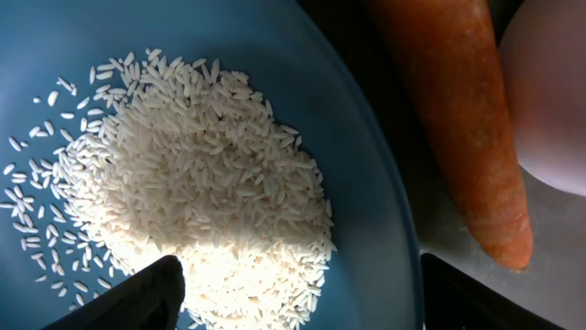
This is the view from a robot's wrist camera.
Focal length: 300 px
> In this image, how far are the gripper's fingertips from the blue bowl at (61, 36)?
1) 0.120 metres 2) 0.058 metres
1
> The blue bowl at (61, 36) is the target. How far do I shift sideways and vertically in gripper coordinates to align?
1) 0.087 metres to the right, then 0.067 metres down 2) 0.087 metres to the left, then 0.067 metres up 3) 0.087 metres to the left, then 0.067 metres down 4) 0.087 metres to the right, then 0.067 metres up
2
